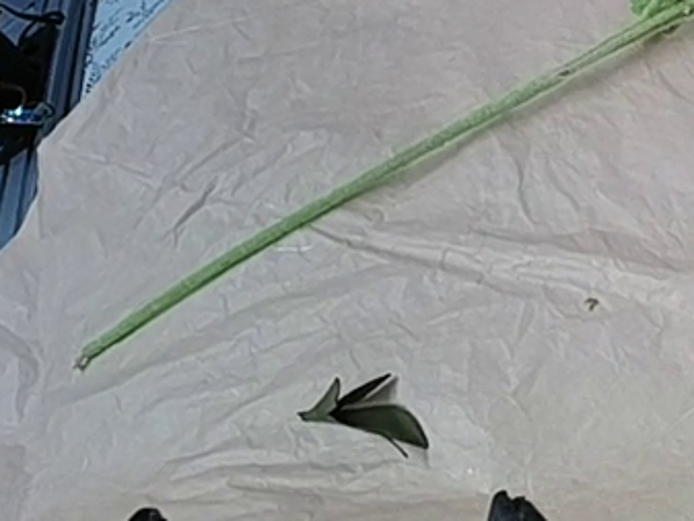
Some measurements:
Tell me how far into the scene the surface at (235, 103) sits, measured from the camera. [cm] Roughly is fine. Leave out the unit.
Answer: 41
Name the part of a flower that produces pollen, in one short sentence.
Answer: The anther, which is part of the stamen, produces pollen.
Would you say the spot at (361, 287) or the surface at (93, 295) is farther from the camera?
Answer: surface at (93, 295)
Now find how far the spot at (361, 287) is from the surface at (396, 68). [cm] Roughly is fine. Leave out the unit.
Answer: 14
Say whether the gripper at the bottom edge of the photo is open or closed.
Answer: The gripper looks open, with its two dark tips set well apart.
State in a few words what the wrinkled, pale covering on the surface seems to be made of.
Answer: Thin crinkled paper
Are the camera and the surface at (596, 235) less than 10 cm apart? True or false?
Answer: False.
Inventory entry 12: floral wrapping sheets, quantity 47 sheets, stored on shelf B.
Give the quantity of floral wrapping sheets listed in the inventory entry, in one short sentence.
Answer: The entry lists 47 sheets.
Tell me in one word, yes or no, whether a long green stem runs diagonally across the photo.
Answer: Yes
